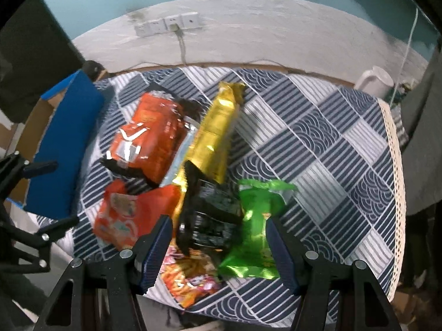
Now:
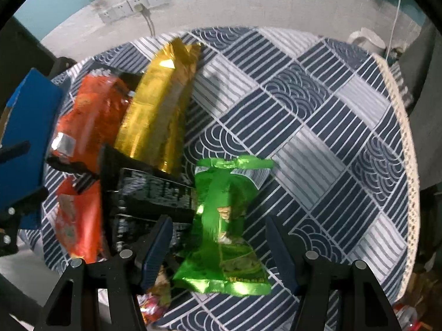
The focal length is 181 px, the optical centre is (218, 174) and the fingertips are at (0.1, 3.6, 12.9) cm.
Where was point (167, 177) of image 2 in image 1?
[224, 190]
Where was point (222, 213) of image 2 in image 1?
[266, 217]
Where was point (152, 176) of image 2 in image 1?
[216, 188]
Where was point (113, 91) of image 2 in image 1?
[173, 114]
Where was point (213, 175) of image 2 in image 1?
[256, 191]
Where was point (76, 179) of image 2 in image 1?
[124, 182]
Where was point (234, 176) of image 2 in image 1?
[272, 193]
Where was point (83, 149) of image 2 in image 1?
[145, 159]
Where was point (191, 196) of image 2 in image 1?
[237, 205]
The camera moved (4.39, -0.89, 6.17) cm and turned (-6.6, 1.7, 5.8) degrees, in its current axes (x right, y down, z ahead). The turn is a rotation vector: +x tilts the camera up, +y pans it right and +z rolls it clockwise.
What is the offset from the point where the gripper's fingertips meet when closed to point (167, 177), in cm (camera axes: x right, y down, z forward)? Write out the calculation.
In image 1: (224, 190)
Lens distortion: small
With the camera's turn undone = (224, 190) rotated by (6.6, -1.7, -5.8) degrees = (219, 169)
Disparity in x = 219 − 167 = 52 px
Pixels from centre = 219 − 218 = 1 px
Depth = (focal length × move right − pixels from centre × move ahead) ÷ disparity = (181 × 4.39 − 1 × 6.17) ÷ 52 = (794.59 − 6.17) ÷ 52 = 788.42 ÷ 52 = 15.2 cm
Right of the camera = (x − centre x) × depth ÷ focal length = (167 − 218) × 15.2 ÷ 181 = -4.3 cm
Down from the camera = (y − centre y) × depth ÷ focal length = (177 − 174) × 15.2 ÷ 181 = 0.3 cm
From the fingertips = (right, down, depth) − fingertips = (-4.3, 0.3, 15.2) − (0.1, 3.6, 12.9) = (-4.4, -3.3, 2.3) cm
Would closing now pinch that exact spot? no
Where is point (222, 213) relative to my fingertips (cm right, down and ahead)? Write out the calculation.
In image 1: (266, 217)
Lens distortion: too large to triangulate
Depth by eye ≈ 12.4 cm
Right of the camera = (x − centre x) × depth ÷ focal length = (222 − 218) × 12.4 ÷ 181 = 0.3 cm
Down from the camera = (y − centre y) × depth ÷ focal length = (213 − 174) × 12.4 ÷ 181 = 2.7 cm
From the fingertips = (right, down, depth) − fingertips = (0.3, 2.7, 12.4) − (0.1, 3.6, 12.9) = (0.2, -0.9, -0.5) cm
Would closing now pinch that exact spot? yes
